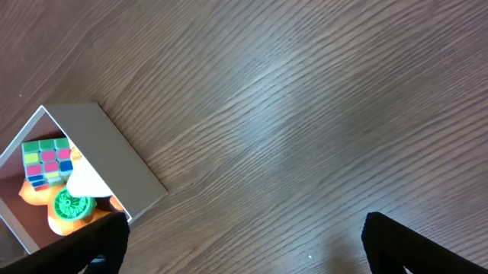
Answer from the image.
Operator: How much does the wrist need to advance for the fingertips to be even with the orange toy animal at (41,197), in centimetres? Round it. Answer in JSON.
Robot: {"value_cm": 23}
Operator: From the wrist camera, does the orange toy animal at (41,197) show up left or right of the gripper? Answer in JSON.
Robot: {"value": "left"}
